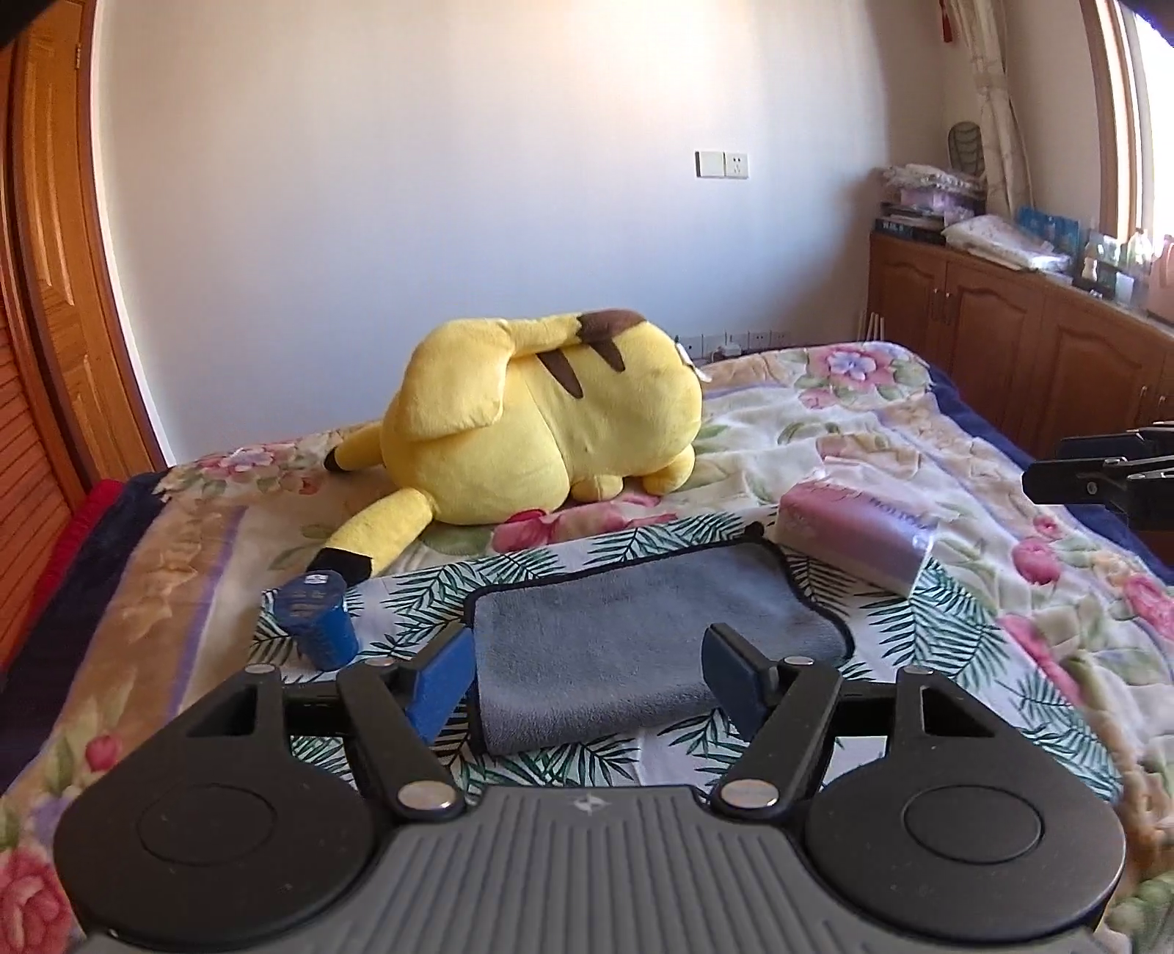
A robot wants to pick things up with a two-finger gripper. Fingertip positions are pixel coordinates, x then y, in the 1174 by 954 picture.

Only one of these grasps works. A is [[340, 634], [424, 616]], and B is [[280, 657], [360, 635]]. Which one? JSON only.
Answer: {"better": "B", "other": "finger_hits_object"}

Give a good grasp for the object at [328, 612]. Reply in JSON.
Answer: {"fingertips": [[276, 644], [365, 600]]}

